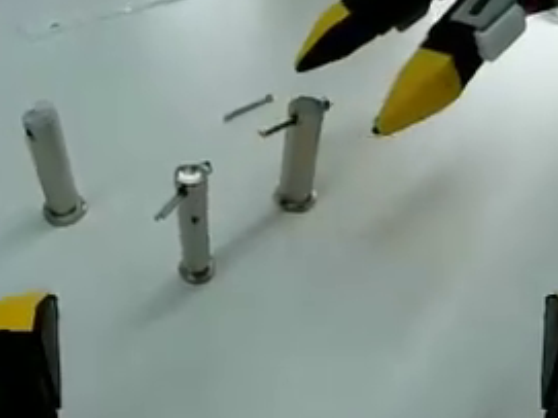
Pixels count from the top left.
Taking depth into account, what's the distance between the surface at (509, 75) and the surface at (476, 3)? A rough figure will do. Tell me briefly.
Estimated: 13 inches.
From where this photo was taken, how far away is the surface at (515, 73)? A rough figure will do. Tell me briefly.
Looks like 18 inches.
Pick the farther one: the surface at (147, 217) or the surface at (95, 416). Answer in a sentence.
The surface at (147, 217) is the more distant one.
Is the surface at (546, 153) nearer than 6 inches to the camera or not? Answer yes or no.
No
